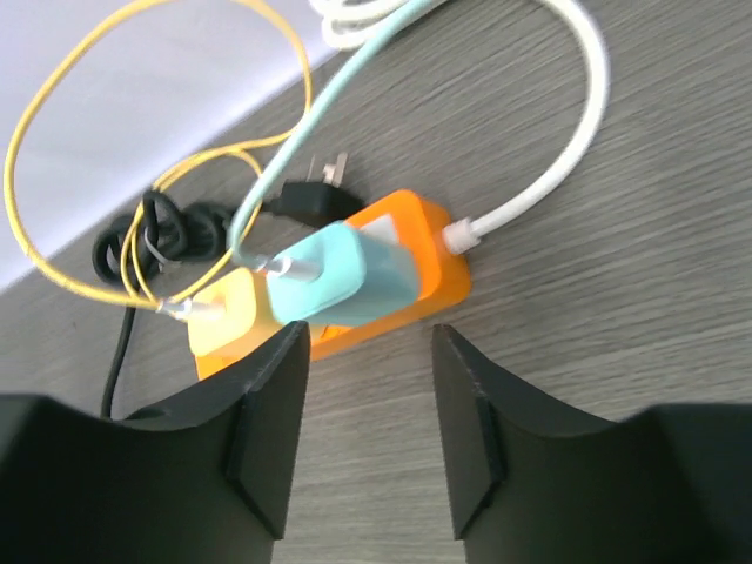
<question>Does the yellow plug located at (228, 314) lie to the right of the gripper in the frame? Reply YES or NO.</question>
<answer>NO</answer>
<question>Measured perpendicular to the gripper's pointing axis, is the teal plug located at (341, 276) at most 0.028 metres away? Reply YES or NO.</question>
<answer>YES</answer>
